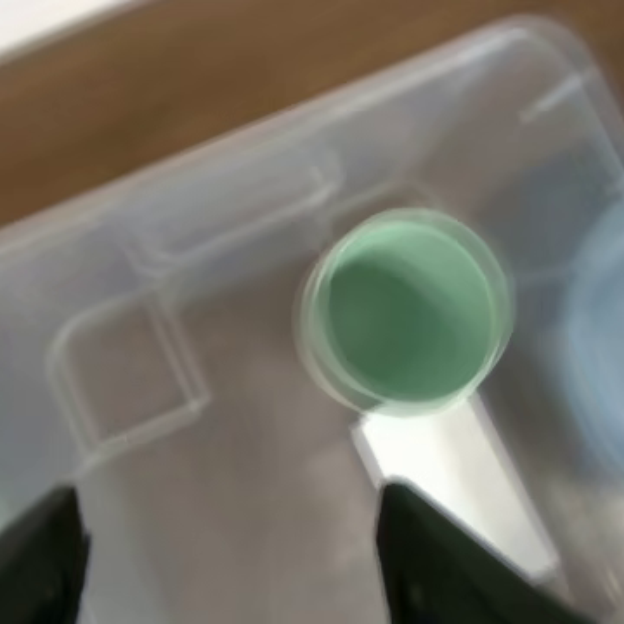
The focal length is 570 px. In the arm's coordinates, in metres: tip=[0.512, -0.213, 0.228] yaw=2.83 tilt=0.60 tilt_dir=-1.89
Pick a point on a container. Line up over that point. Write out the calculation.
Container: at (91, 363)
Going straight down, the gripper lands at: (230, 427)
Error right in the picture ≈ -0.082 m
Error up in the picture ≈ 0.037 m
Picture right, in the arm's axes = (cos(yaw), sin(yaw)) = (cos(2.83), sin(2.83)) = (-0.952, 0.307)
Picture up, in the arm's axes = (-sin(yaw), cos(yaw)) = (-0.307, -0.952)
Move = error right × picture right + error up × picture up = -0.082 × (-0.952, 0.307) + 0.037 × (-0.307, -0.952) = (0.067, -0.060) m
Goal = tip + move = (0.512, -0.213) + (0.067, -0.060) = (0.579, -0.273) m
Length of the move = √(0.067² + (-0.060)²) = 0.090 m
Already lined up (within 0.02 m)? 0.090 ≥ 0.02, so no
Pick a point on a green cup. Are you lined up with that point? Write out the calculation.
Green cup: at (406, 295)
Going straight down, the gripper lands at: (230, 427)
Error right in the picture ≈ 0.082 m
Error up in the picture ≈ 0.066 m
Picture right, in the arm's axes = (cos(yaw), sin(yaw)) = (cos(2.83), sin(2.83)) = (-0.952, 0.307)
Picture up, in the arm's axes = (-sin(yaw), cos(yaw)) = (-0.307, -0.952)
Move = error right × picture right + error up × picture up = 0.082 × (-0.952, 0.307) + 0.066 × (-0.307, -0.952) = (-0.098, -0.038) m
Goal = tip + move = (0.512, -0.213) + (-0.098, -0.038) = (0.414, -0.251) m
Length of the move = √((-0.098)² + (-0.038)²) = 0.105 m
Lined up (within 0.02 m)? 0.105 ≥ 0.02, so no
